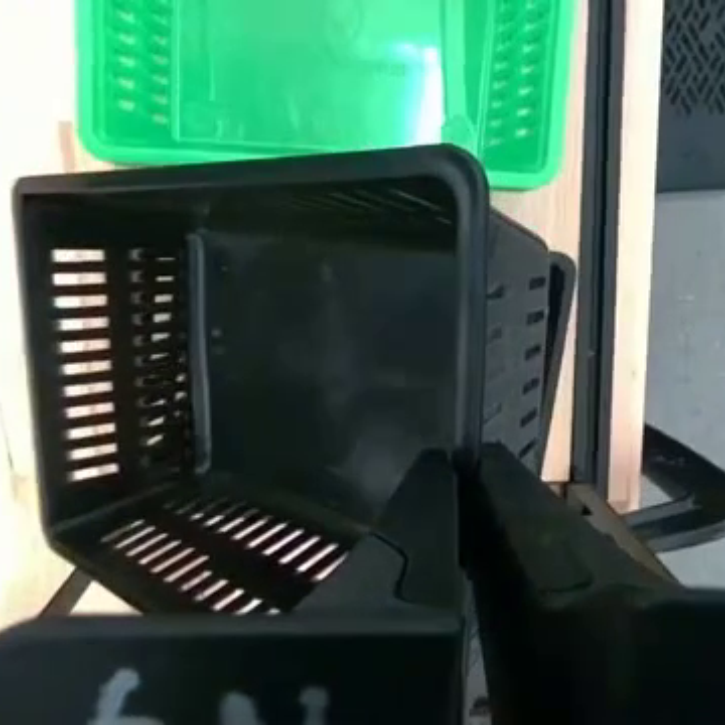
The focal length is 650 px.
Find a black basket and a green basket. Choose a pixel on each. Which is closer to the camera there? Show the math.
Black basket: at (284, 309), depth: about 19.8 cm
Green basket: at (276, 49), depth: about 29.4 cm
Compare the depths: 19.8 < 29.4
Answer: black basket
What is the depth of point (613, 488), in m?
0.361
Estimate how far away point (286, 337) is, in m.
0.200
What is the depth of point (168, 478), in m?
0.218
